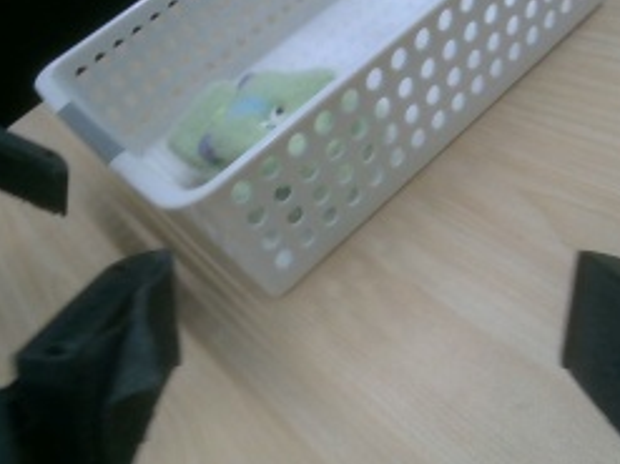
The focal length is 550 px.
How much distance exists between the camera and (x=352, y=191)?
258mm

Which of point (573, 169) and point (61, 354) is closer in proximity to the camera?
point (61, 354)

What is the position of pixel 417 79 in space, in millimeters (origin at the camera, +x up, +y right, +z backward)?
(69, 49, -245)

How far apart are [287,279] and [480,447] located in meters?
0.11

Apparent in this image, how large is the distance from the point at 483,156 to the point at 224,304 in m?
0.15

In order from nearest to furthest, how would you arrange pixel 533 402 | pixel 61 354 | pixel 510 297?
pixel 61 354, pixel 533 402, pixel 510 297

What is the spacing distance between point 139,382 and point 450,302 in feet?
0.57

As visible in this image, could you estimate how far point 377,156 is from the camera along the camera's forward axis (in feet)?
0.83

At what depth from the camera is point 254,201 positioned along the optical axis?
0.725 feet

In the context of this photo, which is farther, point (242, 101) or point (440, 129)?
point (242, 101)

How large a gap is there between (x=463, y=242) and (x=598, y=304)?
15.9 cm

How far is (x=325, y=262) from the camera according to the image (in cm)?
27.0

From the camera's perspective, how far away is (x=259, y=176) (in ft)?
0.71

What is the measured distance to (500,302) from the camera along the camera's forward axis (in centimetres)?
22.1

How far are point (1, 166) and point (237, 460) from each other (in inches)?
5.82

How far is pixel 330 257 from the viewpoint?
270 mm

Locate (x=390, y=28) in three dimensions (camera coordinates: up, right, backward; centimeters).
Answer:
(14.1, 5.6, -38.0)

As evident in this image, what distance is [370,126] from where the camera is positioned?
9.48 inches

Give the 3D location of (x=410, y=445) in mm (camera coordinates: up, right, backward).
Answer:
(-79, 37, -200)

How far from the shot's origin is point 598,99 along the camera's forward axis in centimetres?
26.9

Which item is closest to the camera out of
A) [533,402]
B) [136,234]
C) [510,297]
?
[533,402]

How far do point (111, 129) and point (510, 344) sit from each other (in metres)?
0.29

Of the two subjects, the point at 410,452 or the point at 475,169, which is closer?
the point at 410,452
